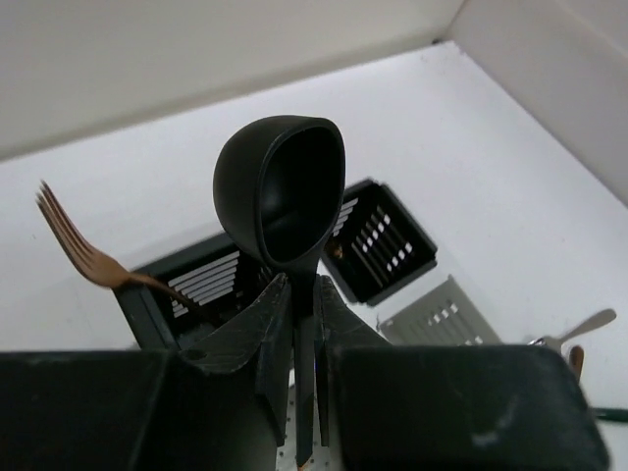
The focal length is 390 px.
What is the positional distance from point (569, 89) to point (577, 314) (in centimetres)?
36.7

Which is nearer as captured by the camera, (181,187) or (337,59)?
(181,187)

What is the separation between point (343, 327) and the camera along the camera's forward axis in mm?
90

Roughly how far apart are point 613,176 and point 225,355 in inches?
28.99

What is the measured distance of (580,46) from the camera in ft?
1.88

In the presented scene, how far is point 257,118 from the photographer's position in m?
0.48

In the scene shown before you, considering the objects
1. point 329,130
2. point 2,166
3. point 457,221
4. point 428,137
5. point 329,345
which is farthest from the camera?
point 428,137

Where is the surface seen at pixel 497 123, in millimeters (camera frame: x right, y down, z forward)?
(295, -192, 622)

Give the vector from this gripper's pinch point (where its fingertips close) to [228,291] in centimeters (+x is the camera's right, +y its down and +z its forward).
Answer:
(-6.3, 2.3, 14.9)

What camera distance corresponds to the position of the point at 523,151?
60.3cm

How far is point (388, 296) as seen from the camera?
0.844 feet

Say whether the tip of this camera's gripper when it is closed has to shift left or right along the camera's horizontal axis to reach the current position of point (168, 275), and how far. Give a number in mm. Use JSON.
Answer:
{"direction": "left", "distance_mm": 83}

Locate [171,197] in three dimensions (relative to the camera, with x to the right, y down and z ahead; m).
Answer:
(-0.150, -0.044, 0.394)

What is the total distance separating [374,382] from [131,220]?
0.39m

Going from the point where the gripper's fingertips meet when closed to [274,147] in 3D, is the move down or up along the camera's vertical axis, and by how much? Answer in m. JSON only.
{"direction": "up", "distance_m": 0.042}

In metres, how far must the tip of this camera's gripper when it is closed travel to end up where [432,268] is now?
0.16

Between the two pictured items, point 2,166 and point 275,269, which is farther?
point 2,166

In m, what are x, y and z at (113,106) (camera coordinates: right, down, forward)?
(-0.212, -0.140, 0.395)

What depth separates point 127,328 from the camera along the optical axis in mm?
324

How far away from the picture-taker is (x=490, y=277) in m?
0.46

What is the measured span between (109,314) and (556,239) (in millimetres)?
548

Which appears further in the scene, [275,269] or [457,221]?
[457,221]

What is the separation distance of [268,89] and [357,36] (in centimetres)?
16.2

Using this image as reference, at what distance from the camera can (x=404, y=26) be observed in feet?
2.00

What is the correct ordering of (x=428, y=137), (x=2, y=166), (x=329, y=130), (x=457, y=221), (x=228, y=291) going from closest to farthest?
(x=329, y=130) → (x=228, y=291) → (x=2, y=166) → (x=457, y=221) → (x=428, y=137)

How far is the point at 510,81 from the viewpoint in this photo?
26.26 inches

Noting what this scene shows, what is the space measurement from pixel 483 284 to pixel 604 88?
0.38 meters
